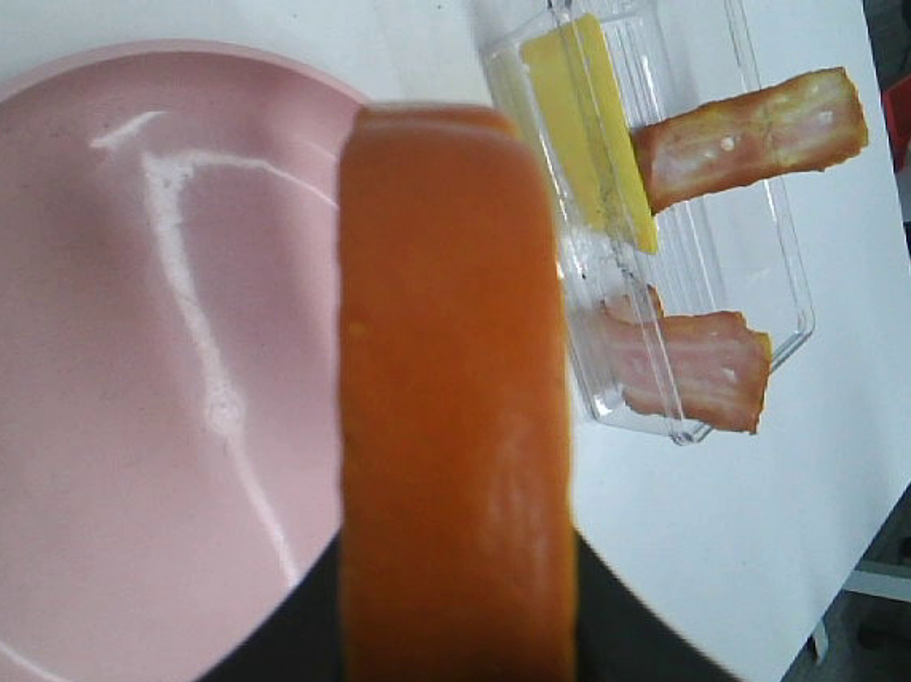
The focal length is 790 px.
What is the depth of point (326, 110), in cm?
24.8
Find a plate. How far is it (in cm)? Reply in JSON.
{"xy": [86, 416], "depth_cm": 21.3}
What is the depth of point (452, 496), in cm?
6.5
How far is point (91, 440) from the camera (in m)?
0.213
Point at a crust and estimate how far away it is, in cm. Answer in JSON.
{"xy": [453, 400], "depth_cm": 6.5}
